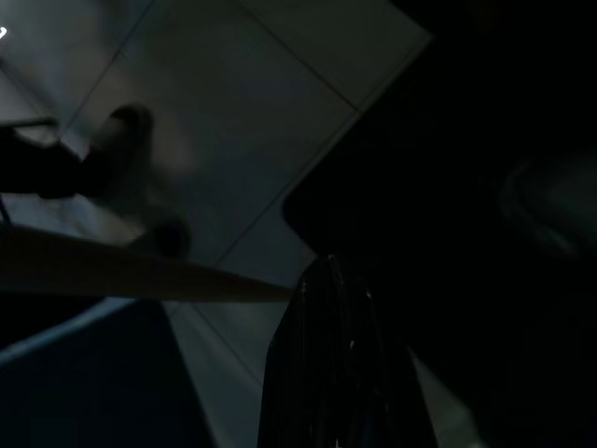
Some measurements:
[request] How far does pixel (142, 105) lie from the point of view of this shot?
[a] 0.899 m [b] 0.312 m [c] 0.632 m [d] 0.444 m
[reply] a
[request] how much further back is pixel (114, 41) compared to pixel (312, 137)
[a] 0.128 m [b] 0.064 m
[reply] a
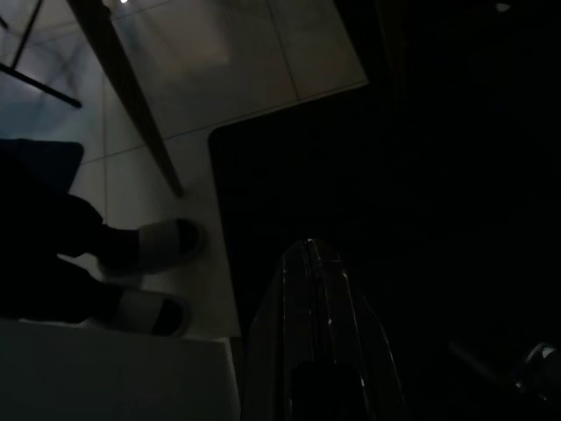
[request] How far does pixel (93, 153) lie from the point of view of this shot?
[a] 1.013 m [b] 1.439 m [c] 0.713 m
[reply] a
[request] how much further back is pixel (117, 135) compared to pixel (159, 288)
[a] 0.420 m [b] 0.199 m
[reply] b
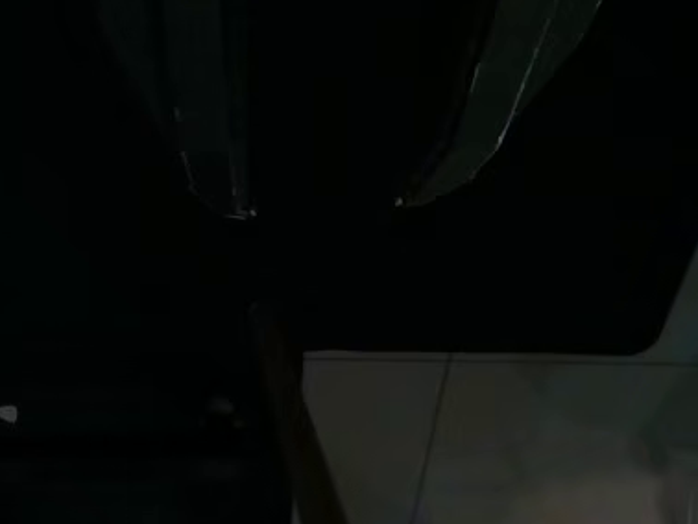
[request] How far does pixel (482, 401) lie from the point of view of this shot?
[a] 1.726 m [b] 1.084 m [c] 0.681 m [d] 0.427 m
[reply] b
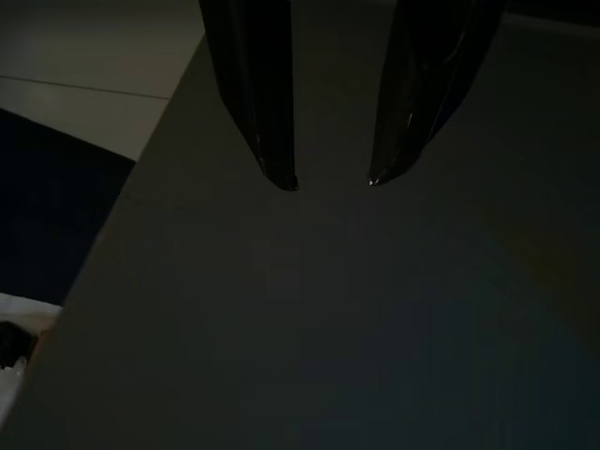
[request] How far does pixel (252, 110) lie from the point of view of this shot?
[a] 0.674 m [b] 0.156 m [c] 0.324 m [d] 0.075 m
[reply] d
